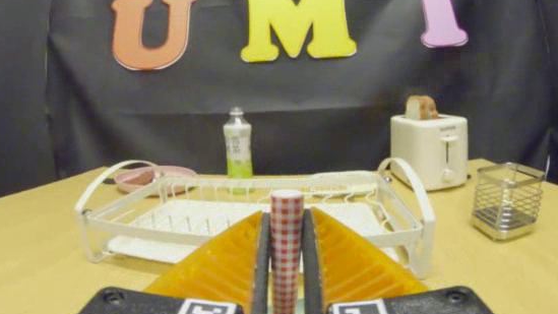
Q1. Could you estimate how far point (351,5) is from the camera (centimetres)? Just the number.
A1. 88.0

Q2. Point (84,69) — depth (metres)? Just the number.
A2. 0.918

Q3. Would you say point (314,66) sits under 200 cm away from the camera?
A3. yep

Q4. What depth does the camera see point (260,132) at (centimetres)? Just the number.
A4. 95.9

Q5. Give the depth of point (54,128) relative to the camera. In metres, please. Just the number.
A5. 0.936

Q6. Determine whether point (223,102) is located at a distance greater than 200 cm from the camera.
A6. nope

